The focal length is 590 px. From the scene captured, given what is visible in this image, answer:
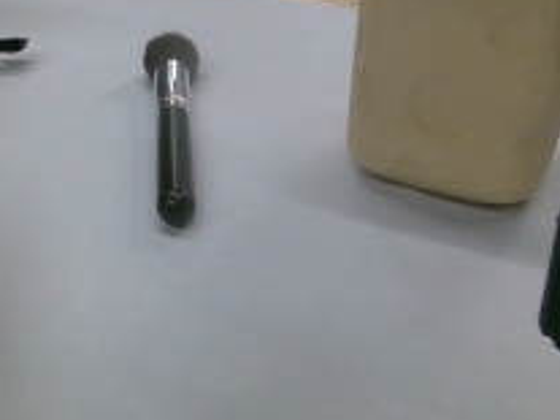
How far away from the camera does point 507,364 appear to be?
0.194 meters

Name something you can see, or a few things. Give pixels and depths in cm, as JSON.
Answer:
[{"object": "thicker brush", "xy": [174, 128], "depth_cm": 27.6}, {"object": "cup", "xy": [482, 47], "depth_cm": 21.5}]

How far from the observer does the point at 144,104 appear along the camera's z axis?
1.078 ft

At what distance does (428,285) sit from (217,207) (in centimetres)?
9.1

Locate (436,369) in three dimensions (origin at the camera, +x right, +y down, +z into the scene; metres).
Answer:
(0.047, 0.049, 0.192)

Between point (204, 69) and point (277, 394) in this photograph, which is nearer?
point (277, 394)

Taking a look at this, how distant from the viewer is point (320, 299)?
21.4 cm

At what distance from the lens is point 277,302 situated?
212mm

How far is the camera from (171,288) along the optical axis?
0.215 meters

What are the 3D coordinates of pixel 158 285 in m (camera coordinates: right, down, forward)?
(-0.046, 0.028, 0.216)

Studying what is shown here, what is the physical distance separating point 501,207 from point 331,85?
0.430 ft

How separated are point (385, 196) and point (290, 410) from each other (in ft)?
0.378

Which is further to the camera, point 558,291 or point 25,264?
point 25,264

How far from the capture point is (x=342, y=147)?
0.295 metres

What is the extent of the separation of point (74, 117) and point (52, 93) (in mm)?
36

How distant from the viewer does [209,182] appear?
0.881 ft

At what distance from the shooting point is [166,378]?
0.604 feet

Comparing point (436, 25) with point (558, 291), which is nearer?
point (558, 291)
